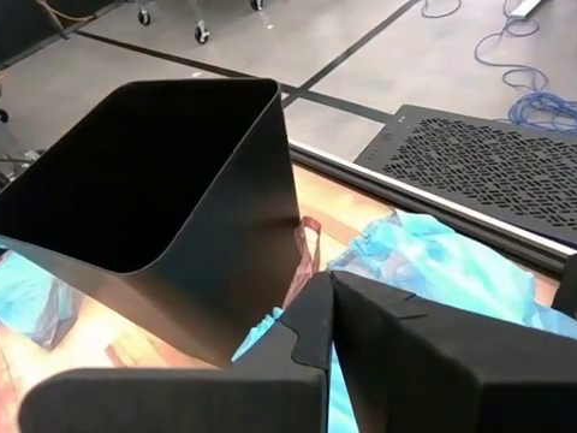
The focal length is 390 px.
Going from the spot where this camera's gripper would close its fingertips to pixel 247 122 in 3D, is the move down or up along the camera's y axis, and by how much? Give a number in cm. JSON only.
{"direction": "up", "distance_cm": 10.4}

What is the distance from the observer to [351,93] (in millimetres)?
2051

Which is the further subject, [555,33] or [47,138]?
[47,138]

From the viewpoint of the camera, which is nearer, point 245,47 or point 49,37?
point 245,47

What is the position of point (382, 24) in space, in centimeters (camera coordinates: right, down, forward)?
(60.3, -122.2, 247.3)

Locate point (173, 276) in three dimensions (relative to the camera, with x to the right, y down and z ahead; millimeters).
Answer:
(-66, 34, 224)

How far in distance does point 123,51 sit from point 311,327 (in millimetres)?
4007

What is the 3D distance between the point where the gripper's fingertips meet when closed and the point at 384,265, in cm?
20.6

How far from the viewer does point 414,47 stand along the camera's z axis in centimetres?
218.5

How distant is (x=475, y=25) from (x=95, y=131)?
2382 mm

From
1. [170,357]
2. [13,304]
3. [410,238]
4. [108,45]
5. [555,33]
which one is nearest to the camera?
[410,238]

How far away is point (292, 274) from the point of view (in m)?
0.39

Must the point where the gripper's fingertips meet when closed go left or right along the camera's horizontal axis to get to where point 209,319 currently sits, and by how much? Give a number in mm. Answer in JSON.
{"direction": "left", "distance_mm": 68}

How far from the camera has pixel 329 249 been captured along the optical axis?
0.48 m

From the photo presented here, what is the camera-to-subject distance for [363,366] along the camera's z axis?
7.5cm

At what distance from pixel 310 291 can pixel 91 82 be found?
3.65 meters

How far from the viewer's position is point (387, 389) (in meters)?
0.06

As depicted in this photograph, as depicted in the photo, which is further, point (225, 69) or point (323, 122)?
point (225, 69)

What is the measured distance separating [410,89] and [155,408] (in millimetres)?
2097

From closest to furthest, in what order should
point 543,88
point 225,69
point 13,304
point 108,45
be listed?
point 13,304 < point 543,88 < point 225,69 < point 108,45

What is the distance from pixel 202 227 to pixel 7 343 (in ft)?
1.49

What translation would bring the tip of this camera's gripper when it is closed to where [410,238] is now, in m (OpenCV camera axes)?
(0.083, -0.002, 0.192)

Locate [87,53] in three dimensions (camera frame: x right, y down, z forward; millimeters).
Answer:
(-1907, -1543, 3694)

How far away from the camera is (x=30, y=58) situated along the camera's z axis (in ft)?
13.45

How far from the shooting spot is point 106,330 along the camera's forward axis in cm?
48.6

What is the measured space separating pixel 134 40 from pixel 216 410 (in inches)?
164.31

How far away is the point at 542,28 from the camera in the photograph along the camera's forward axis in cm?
196.6
